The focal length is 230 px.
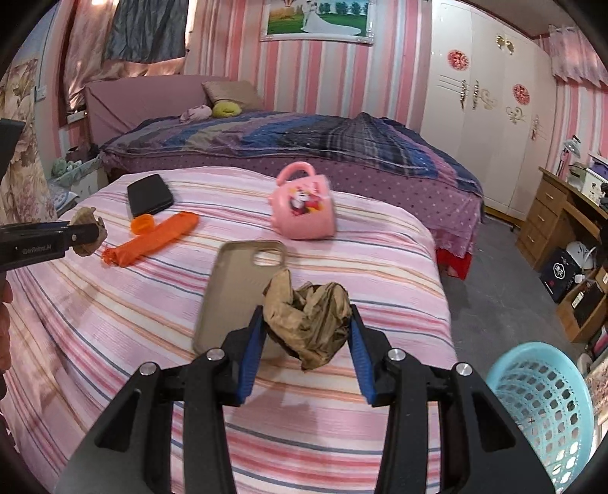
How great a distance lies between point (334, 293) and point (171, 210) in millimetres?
325

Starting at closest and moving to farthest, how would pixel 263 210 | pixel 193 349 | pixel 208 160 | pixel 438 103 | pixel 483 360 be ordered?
pixel 193 349 → pixel 263 210 → pixel 483 360 → pixel 208 160 → pixel 438 103

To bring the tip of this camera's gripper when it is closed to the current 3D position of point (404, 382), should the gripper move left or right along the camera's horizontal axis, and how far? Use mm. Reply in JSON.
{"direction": "right", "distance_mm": 30}

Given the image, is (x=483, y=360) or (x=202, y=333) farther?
(x=483, y=360)

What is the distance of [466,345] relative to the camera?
687mm

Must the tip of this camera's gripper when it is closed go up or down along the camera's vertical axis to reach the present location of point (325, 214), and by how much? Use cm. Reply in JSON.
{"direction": "up", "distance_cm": 7.5}

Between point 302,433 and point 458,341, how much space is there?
87.1 centimetres

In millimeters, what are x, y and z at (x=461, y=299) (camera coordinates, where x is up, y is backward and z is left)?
(-233, -900, -731)

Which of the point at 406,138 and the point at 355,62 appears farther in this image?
the point at 355,62

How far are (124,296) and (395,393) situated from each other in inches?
9.93

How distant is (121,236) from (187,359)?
243 mm

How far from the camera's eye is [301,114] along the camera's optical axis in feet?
6.30

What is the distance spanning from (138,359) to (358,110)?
2.79 metres

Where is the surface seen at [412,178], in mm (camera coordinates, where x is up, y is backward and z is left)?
(243, -715, -370)

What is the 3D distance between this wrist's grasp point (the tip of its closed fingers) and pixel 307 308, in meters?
0.02

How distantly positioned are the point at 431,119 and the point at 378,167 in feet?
4.92

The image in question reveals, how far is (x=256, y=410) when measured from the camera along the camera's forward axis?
12.7cm

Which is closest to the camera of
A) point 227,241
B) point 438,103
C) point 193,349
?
point 193,349

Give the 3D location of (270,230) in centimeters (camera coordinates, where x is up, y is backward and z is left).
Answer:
(2.4, -30.3, 4.5)

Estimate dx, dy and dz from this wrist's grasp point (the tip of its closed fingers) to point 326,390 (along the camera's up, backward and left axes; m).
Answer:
(-0.061, -0.012, -0.014)

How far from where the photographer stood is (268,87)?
7.645 ft

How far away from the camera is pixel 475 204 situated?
2.202 feet

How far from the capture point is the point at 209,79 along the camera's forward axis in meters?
1.97

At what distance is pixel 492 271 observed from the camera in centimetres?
109.2

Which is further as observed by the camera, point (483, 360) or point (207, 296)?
point (483, 360)

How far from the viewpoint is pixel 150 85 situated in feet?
4.18

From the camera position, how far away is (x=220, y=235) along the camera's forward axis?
11.25 inches
